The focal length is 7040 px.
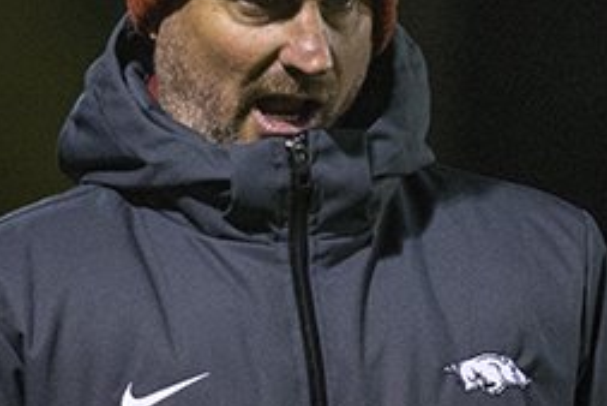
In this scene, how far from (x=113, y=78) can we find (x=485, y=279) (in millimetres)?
499

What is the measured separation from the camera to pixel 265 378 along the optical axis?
7.36 m

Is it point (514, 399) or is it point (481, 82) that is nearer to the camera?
point (514, 399)

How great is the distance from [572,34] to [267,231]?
36.5 metres

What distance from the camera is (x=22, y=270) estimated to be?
7.54 m

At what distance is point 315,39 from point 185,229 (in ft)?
0.91

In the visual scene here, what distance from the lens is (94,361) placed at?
7.38 m

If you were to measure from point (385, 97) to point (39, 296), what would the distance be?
544 mm

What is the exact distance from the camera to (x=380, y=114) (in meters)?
7.77

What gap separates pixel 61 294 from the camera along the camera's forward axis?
7466 millimetres

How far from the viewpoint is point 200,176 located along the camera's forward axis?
748cm

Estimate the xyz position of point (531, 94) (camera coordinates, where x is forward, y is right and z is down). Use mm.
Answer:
(42752, 1383, -655)

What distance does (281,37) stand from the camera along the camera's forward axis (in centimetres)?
749

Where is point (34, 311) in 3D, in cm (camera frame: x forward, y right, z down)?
(746, -28, 11)

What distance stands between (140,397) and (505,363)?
402 millimetres

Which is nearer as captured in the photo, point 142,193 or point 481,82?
point 142,193

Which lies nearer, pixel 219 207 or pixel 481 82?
pixel 219 207

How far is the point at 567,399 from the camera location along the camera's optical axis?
7575mm

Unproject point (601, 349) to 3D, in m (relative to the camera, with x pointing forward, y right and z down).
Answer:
(7.70, 0.32, 0.16)

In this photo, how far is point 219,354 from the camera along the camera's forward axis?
738cm

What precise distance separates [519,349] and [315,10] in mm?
422
